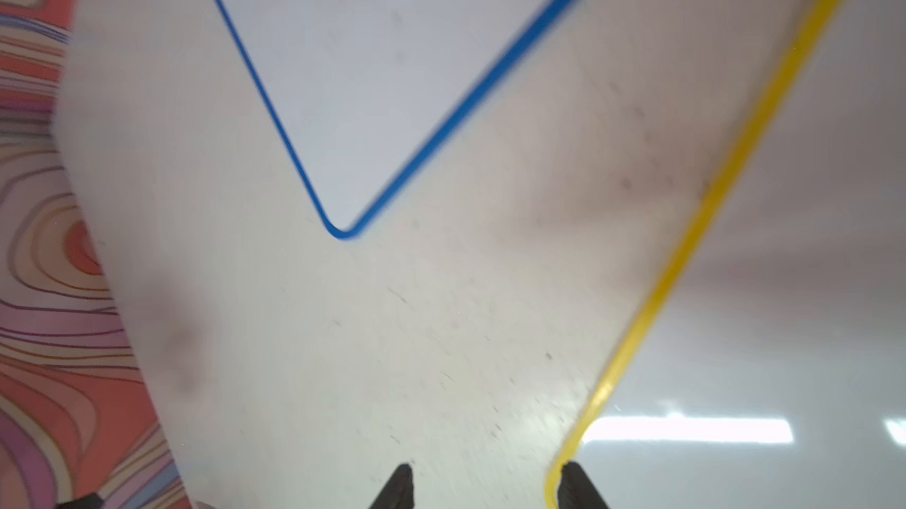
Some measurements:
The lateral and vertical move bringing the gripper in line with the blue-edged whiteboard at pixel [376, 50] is 6.0 centimetres left and 10.5 centimetres up.
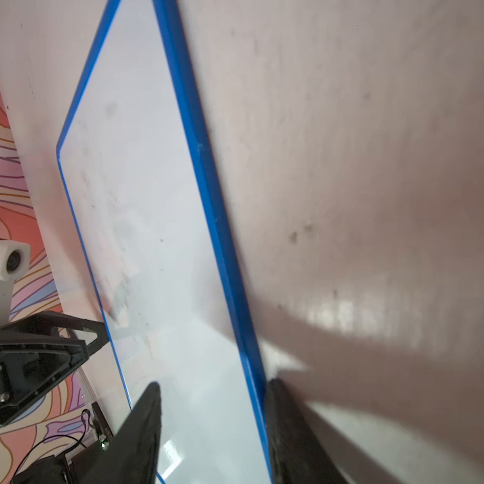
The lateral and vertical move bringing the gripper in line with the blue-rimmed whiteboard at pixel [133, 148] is 4.2 centimetres left and 6.6 centimetres up.
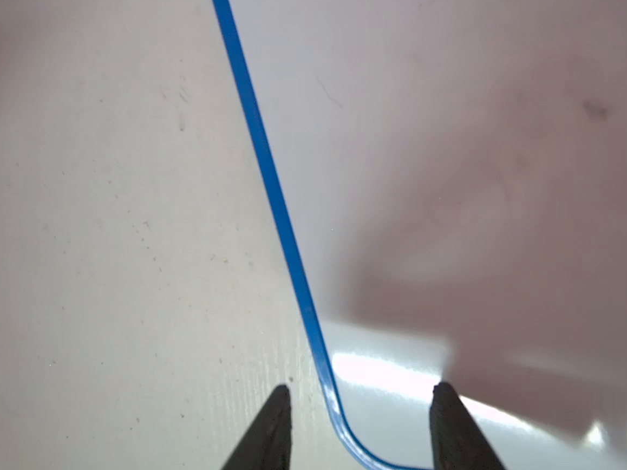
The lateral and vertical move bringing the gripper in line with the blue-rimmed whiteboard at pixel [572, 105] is 4.8 centimetres right and 6.8 centimetres up.
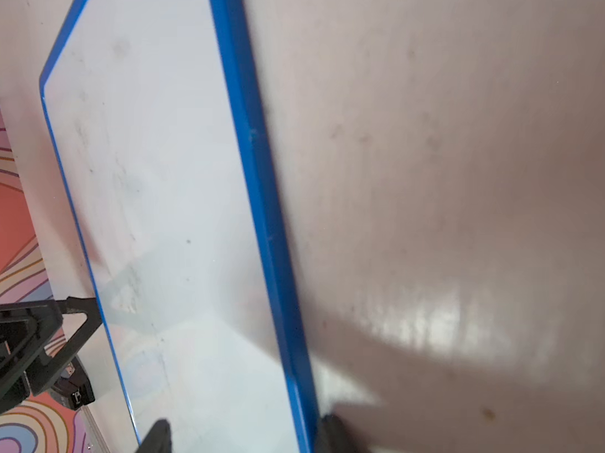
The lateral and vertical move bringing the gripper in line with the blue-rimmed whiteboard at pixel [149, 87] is 3.4 centimetres left and 7.1 centimetres up.
